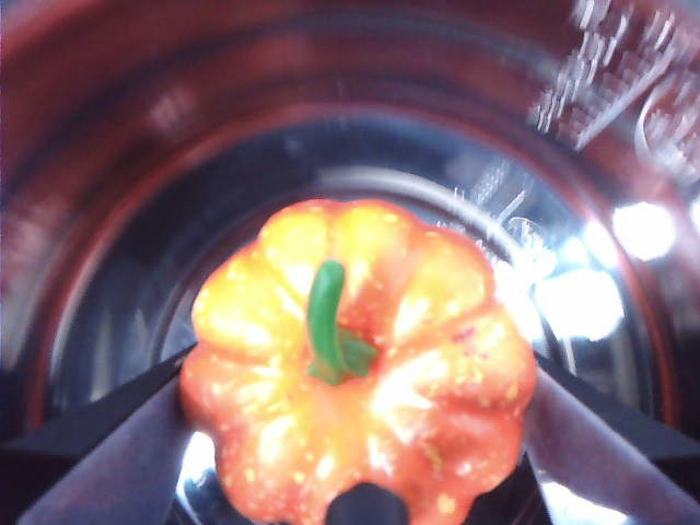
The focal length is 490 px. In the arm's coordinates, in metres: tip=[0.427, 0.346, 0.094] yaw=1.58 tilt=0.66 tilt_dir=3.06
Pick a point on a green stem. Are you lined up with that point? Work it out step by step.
Green stem: pixel (329, 329)
Spot straight below the gripper: (358, 356)
Gap right in the picture: about -0.009 m
Gap up in the picture: about -0.001 m
Picture right, in the arm's axes = (cos(yaw), sin(yaw)) = (cos(1.58), sin(1.58)) = (-0.009, 1.000)
Picture up, in the arm's axes = (-sin(yaw), cos(yaw)) = (-1.000, -0.009)
Move = gap right * picture right + gap up * picture up = -0.009 * (-0.009, 1.000) + (-0.001) * (-1.000, -0.009) = (0.001, -0.009) m
Goal = tip + move = (0.427, 0.346) + (0.001, -0.009) = (0.428, 0.337) m
Distance to move = sqrt(0.001^2 + (-0.009)^2) = 0.009 m
Lined up (within 0.02 m)? 0.009 < 0.02, so yes
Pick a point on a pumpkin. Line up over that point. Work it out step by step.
Pumpkin: pixel (356, 410)
Spot straight below the gripper: (358, 356)
Gap right in the picture: about -0.003 m
Gap up in the picture: about -0.014 m
Picture right, in the arm's axes = (cos(yaw), sin(yaw)) = (cos(1.58), sin(1.58)) = (-0.009, 1.000)
Picture up, in the arm's axes = (-sin(yaw), cos(yaw)) = (-1.000, -0.009)
Move = gap right * picture right + gap up * picture up = -0.003 * (-0.009, 1.000) + (-0.014) * (-1.000, -0.009) = (0.014, -0.003) m
Goal = tip + move = (0.427, 0.346) + (0.014, -0.003) = (0.441, 0.343) m
Distance to move = sqrt(0.014^2 + (-0.003)^2) = 0.014 m
Lined up before the move (within 0.02 m)? 0.014 < 0.02, so yes
